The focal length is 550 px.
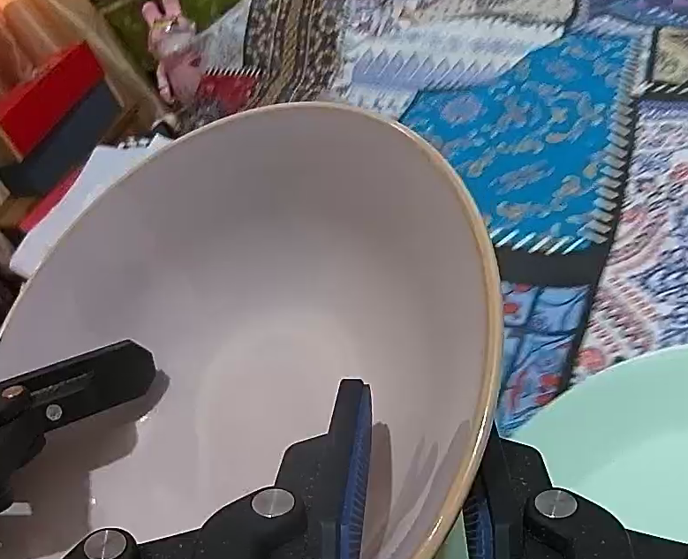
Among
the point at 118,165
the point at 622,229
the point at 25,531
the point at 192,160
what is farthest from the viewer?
the point at 118,165

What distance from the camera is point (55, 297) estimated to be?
0.164 m

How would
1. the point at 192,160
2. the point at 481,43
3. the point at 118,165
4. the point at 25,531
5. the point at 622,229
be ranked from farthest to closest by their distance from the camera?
the point at 118,165 > the point at 481,43 > the point at 622,229 > the point at 192,160 > the point at 25,531

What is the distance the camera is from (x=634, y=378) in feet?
0.611

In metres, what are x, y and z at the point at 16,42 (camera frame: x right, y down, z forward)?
(-1.024, -0.704, 1.340)

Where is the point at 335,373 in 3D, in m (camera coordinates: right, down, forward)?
(-0.003, 0.025, 0.146)

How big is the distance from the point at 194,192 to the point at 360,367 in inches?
2.99

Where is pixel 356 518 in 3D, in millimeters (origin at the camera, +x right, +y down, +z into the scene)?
(1, 39, 82)

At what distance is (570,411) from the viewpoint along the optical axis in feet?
0.618

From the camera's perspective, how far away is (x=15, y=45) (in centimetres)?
134.0

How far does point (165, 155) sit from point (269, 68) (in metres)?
0.813

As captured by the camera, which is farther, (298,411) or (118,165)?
(118,165)

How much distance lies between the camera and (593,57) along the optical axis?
0.395m

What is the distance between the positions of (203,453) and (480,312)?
99mm

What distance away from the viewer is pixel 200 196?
167 millimetres

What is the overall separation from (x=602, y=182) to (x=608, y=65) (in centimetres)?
14.2

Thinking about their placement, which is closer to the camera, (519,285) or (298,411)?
(298,411)

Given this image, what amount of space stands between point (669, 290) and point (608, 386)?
75 millimetres

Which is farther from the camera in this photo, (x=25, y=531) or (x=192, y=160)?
(x=192, y=160)

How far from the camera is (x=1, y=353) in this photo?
0.497ft

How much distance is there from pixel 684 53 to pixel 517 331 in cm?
30.4

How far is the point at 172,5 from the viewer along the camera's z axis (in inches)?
36.59

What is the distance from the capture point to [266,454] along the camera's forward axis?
146mm
